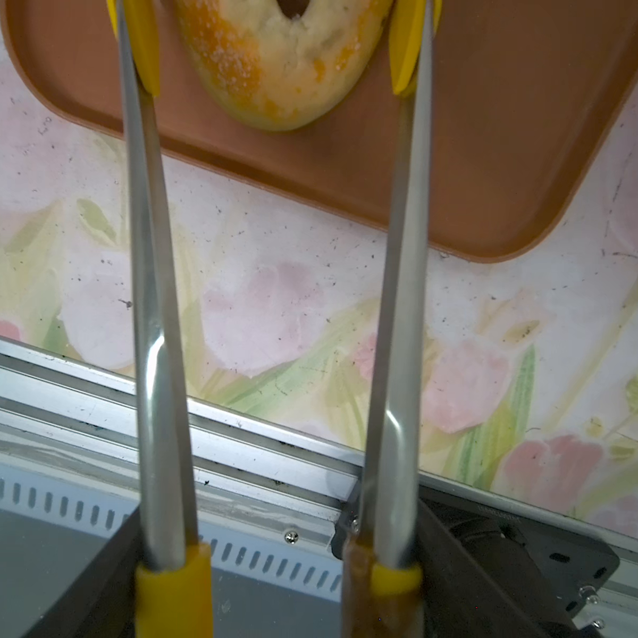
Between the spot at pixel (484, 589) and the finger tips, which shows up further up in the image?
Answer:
The finger tips.
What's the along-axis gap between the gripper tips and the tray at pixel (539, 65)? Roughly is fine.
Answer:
Roughly 13 cm.
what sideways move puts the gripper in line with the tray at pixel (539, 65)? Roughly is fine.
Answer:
12 cm right.
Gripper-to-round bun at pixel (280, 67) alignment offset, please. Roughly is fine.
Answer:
0 cm right and 10 cm up.
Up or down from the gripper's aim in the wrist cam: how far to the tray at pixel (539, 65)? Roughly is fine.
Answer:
11 cm up.
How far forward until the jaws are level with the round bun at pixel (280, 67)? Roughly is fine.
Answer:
Roughly 9 cm.
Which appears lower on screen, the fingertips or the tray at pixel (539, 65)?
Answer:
The fingertips.
